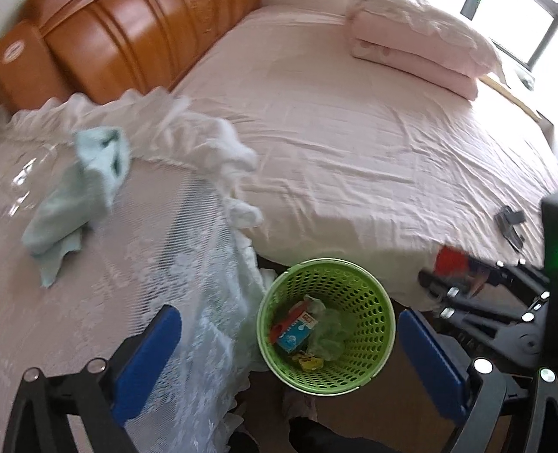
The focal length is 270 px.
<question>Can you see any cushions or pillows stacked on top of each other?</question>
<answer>Yes, there are pale pink ones stacked near the top right.</answer>
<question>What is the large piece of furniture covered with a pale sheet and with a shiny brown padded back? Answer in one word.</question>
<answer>Bed</answer>
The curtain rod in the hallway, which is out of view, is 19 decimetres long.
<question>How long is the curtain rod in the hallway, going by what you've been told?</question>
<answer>The curtain rod in the hallway is 19 decimetres long.</answer>
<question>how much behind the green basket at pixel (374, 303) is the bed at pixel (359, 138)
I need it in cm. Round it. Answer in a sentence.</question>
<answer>The depth of the bed at pixel (359, 138) minus the depth of the green basket at pixel (374, 303) comes out to 20 cm.</answer>
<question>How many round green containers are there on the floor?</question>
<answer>There is one round green container on the floor.</answer>
